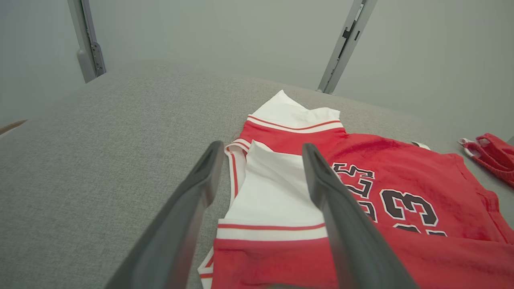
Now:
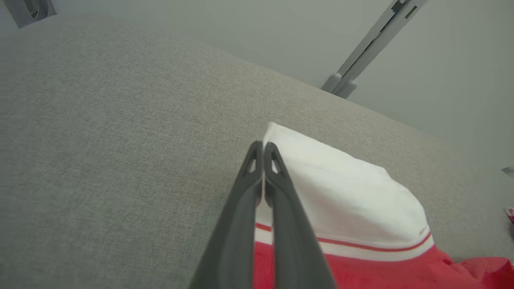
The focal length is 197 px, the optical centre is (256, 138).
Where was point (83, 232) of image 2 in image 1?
[178, 122]
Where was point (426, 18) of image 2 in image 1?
[369, 37]
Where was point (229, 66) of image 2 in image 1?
[237, 74]
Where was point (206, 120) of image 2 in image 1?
[228, 91]
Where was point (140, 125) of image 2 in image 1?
[195, 92]
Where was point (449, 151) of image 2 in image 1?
[403, 112]
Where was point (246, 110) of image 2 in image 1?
[249, 88]
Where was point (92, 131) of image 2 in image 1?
[174, 94]
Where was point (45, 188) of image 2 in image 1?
[158, 110]
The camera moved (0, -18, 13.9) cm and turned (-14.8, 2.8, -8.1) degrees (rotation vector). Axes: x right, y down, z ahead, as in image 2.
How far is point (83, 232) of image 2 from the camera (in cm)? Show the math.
Same point in image 1: (178, 122)
Lens distortion: too large to triangulate
Estimated depth ≈ 13.0 cm
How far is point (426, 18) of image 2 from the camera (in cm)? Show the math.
Same point in image 1: (369, 37)
Lens distortion: too large to triangulate
Estimated depth ≈ 52.3 cm
